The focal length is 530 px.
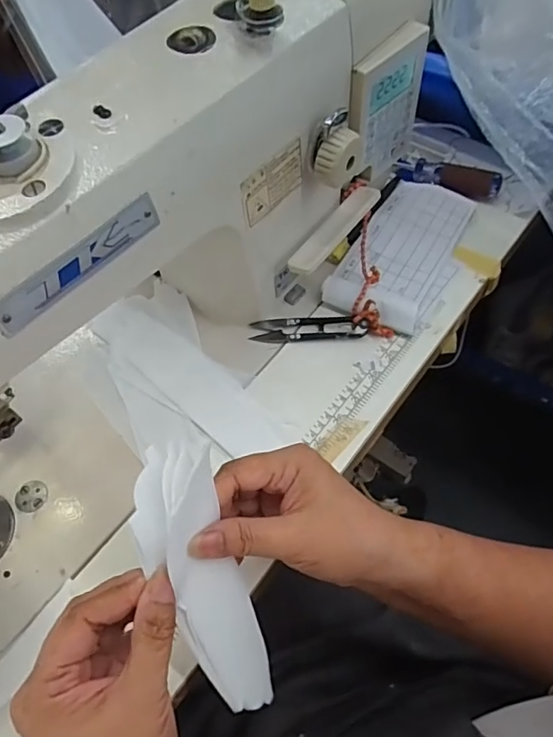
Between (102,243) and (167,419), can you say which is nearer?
(102,243)

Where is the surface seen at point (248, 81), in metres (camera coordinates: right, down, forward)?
(-0.016, -0.166, 0.306)

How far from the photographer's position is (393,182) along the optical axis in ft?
1.779

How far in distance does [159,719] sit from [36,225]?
9.43 inches

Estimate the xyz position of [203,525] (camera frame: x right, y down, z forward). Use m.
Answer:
(-0.040, 0.086, 0.288)

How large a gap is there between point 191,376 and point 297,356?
3.64 inches

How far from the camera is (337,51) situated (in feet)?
1.165

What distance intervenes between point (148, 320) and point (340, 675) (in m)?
0.366

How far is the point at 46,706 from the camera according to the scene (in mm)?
240

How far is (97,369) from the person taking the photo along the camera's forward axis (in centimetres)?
45.6

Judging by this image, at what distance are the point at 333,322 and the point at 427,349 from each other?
0.273 feet

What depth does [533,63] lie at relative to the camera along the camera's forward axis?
1.472ft

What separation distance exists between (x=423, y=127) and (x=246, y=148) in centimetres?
34.3

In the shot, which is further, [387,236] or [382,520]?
[387,236]

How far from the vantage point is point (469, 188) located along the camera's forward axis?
52.4 cm

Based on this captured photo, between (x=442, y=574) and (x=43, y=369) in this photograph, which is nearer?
(x=442, y=574)

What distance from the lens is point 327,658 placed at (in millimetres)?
487

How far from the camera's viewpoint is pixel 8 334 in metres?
0.266

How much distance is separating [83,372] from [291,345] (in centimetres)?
18.1

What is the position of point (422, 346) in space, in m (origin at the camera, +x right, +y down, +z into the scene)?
(0.125, -0.018, 0.450)

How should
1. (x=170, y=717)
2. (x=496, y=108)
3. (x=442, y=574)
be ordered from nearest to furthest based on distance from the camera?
(x=170, y=717), (x=442, y=574), (x=496, y=108)

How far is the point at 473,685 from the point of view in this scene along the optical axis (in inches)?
14.02

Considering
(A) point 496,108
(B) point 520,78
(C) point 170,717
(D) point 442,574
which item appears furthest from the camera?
(B) point 520,78
